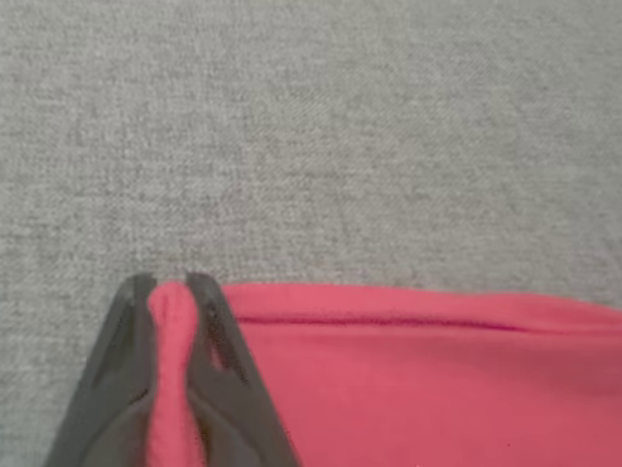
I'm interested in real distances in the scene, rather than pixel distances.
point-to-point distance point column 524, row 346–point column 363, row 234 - 32 mm.
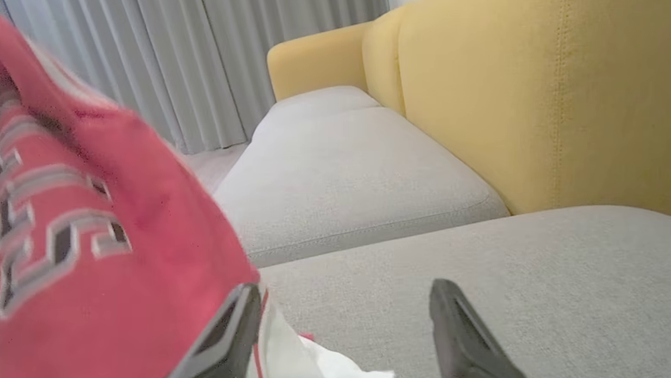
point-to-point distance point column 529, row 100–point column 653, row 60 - 145 mm.
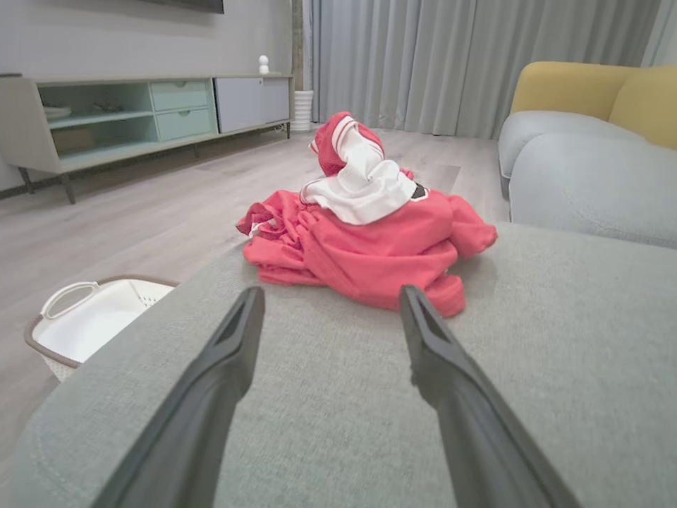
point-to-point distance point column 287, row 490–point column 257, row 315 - 123 mm.
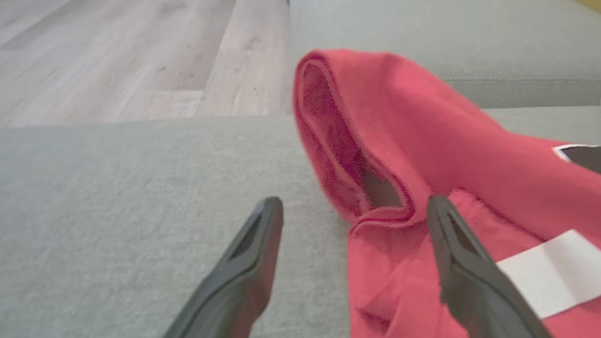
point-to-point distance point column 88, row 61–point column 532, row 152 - 1396 mm.
